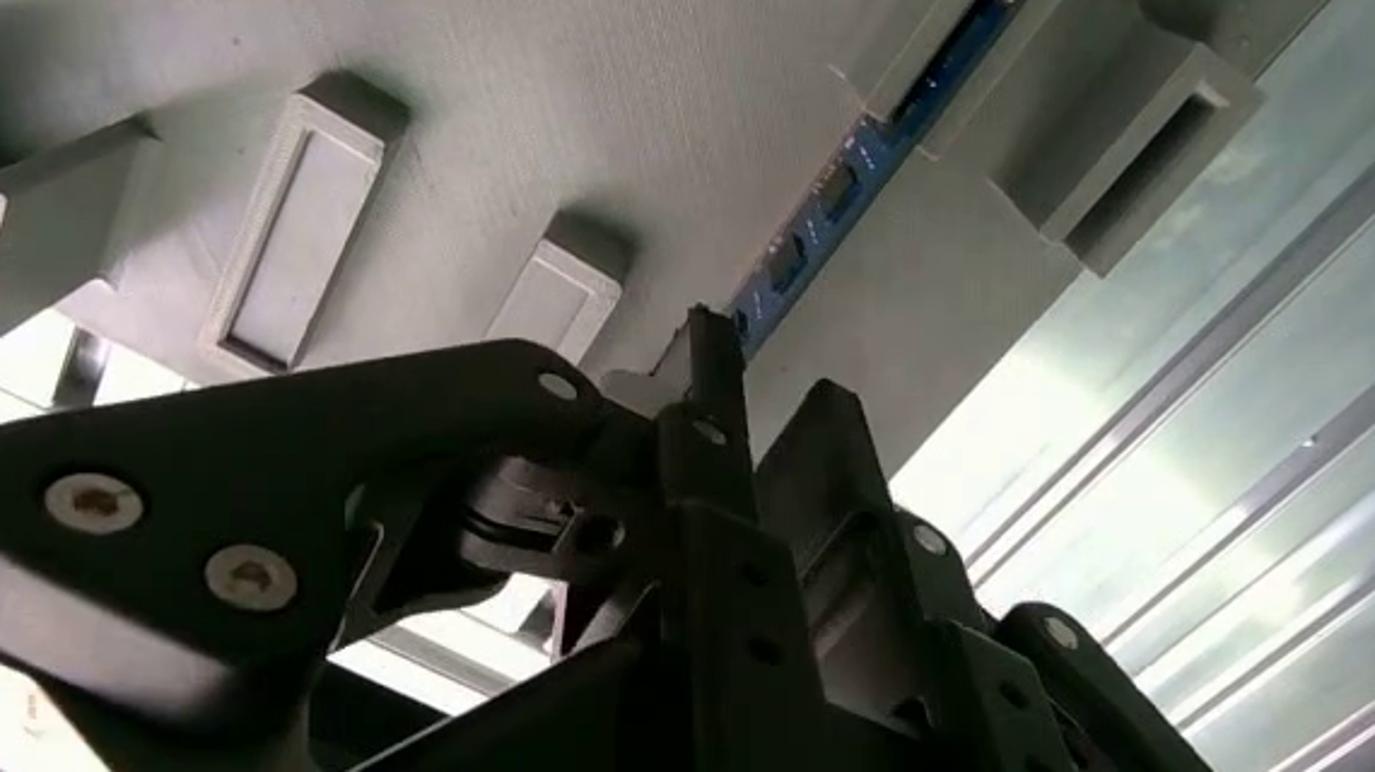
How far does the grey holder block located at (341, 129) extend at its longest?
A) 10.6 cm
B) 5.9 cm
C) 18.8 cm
B)

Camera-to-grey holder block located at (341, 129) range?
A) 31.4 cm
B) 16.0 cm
B)

